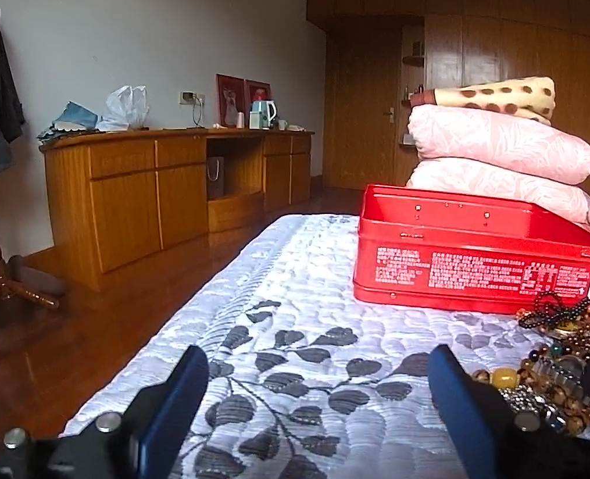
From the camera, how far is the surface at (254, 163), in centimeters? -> Around 246.7 centimeters.
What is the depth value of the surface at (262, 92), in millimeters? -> Its depth is about 3087 millimeters.
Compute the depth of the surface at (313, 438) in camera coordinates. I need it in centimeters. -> It's about 14.2 centimeters away.
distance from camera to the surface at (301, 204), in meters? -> Roughly 3.102 meters from the viewpoint.
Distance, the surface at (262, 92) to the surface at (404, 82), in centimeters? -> Approximately 156.9 centimeters.
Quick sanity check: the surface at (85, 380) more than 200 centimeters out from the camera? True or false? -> false
